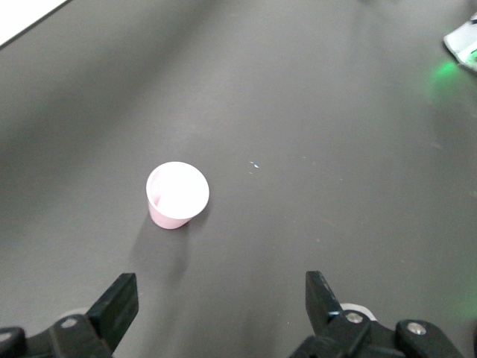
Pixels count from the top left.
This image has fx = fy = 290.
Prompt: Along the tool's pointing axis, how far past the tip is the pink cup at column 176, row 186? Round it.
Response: 25 centimetres

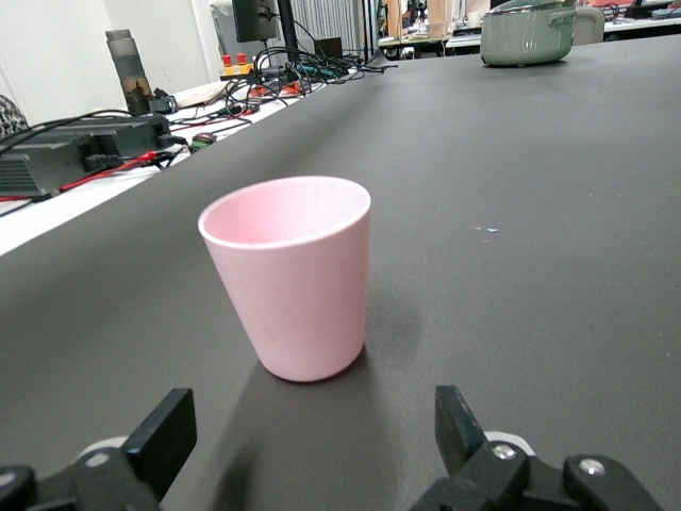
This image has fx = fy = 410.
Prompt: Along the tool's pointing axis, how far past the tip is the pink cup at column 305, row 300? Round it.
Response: 1 centimetre

